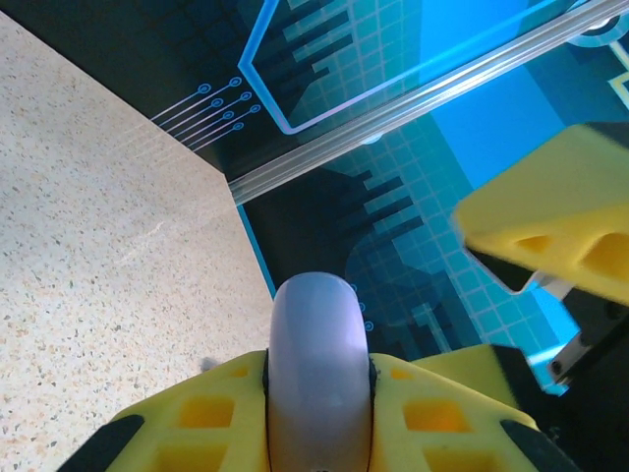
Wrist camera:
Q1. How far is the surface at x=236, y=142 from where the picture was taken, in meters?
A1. It's roughly 0.648 meters from the lens.

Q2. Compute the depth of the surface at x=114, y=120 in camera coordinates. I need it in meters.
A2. That's 0.420 meters.

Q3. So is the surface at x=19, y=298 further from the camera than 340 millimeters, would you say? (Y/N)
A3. N

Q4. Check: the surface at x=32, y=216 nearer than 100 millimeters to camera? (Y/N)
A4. N

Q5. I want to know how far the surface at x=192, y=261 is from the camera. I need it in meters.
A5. Roughly 0.447 meters.

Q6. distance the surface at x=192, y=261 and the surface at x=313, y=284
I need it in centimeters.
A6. They're about 39.1 centimeters apart.

